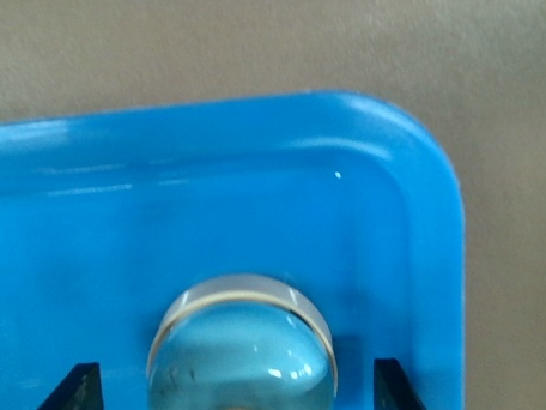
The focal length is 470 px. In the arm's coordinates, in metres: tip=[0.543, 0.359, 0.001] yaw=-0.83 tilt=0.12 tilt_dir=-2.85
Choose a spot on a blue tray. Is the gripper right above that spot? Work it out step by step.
Blue tray: at (420, 223)
Spot straight below the gripper: (237, 369)
Offset right in the image ≈ 0.053 m
Offset up in the image ≈ 0.061 m
Image right, in the arm's axes = (cos(yaw), sin(yaw)) = (cos(-0.83), sin(-0.83)) = (0.675, -0.738)
Image up, in the arm's axes = (-sin(yaw), cos(yaw)) = (0.738, 0.675)
Move = offset right × image right + offset up × image up = 0.053 × (0.675, -0.738) + 0.061 × (0.738, 0.675) = (0.081, 0.002) m
Target = tip + move = (0.543, 0.359) + (0.081, 0.002) = (0.624, 0.361) m
Distance to move = √(0.081² + 0.002²) = 0.081 m
Lined up (within 0.02 m)? 0.081 ≥ 0.02, so no
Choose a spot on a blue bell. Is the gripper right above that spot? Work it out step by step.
Blue bell: at (242, 378)
Spot straight below the gripper: (237, 369)
Offset right in the image ≈ 0.005 m
Offset up in the image ≈ 0.020 m
Image right, in the arm's axes = (cos(yaw), sin(yaw)) = (cos(-0.83), sin(-0.83)) = (0.675, -0.738)
Image up, in the arm's axes = (-sin(yaw), cos(yaw)) = (0.738, 0.675)
Move = offset right × image right + offset up × image up = 0.005 × (0.675, -0.738) + 0.020 × (0.738, 0.675) = (0.018, 0.010) m
Target = tip + move = (0.543, 0.359) + (0.018, 0.010) = (0.561, 0.369) m
Distance to move = √(0.018² + 0.010²) = 0.021 m
Lined up (within 0.02 m)? 0.021 ≥ 0.02, so no
